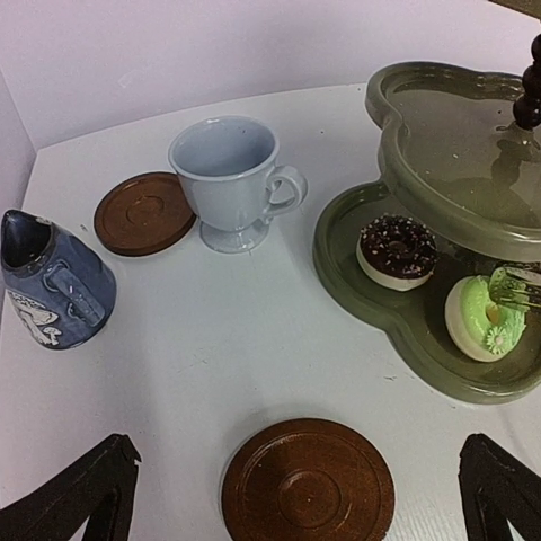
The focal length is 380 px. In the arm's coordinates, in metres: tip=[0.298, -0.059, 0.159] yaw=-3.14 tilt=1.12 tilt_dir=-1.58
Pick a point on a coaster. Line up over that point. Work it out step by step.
Coaster: at (311, 500)
Going straight down, the gripper lands at: (291, 497)
Error right in the image ≈ 0.013 m
Error up in the image ≈ -0.002 m
Image right, in the arm's axes = (cos(yaw), sin(yaw)) = (cos(-3.14), sin(-3.14)) = (-1.000, -0.002)
Image up, in the arm's axes = (-sin(yaw), cos(yaw)) = (0.002, -1.000)
Move = error right * image right + error up * image up = 0.013 * (-1.000, -0.002) + (-0.002) * (0.002, -1.000) = (-0.013, 0.002) m
Target = tip + move = (0.298, -0.059) + (-0.013, 0.002) = (0.285, -0.057) m
Distance to move = sqrt((-0.013)^2 + 0.002^2) = 0.013 m
Lined up to begin with (within 0.02 m)? 0.013 < 0.02, so yes
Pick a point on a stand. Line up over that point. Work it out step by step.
Stand: at (446, 365)
Going straight down, the gripper lands at: (291, 497)
Error right in the image ≈ 0.116 m
Error up in the image ≈ 0.091 m
Image right, in the arm's axes = (cos(yaw), sin(yaw)) = (cos(-3.14), sin(-3.14)) = (-1.000, -0.002)
Image up, in the arm's axes = (-sin(yaw), cos(yaw)) = (0.002, -1.000)
Move = error right * image right + error up * image up = 0.116 * (-1.000, -0.002) + 0.091 * (0.002, -1.000) = (-0.116, -0.091) m
Target = tip + move = (0.298, -0.059) + (-0.116, -0.091) = (0.182, -0.150) m
Distance to move = sqrt((-0.116)^2 + (-0.091)^2) = 0.147 m
Lined up to begin with (within 0.02 m)? 0.147 >= 0.02, so no
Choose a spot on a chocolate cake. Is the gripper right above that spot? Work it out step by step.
Chocolate cake: at (398, 251)
Going straight down, the gripper lands at: (291, 497)
Error right in the image ≈ 0.084 m
Error up in the image ≈ 0.183 m
Image right, in the arm's axes = (cos(yaw), sin(yaw)) = (cos(-3.14), sin(-3.14)) = (-1.000, -0.002)
Image up, in the arm's axes = (-sin(yaw), cos(yaw)) = (0.002, -1.000)
Move = error right * image right + error up * image up = 0.084 * (-1.000, -0.002) + 0.183 * (0.002, -1.000) = (-0.084, -0.183) m
Target = tip + move = (0.298, -0.059) + (-0.084, -0.183) = (0.214, -0.242) m
Distance to move = sqrt((-0.084)^2 + (-0.183)^2) = 0.201 m
Lined up (within 0.02 m)? 0.201 >= 0.02, so no
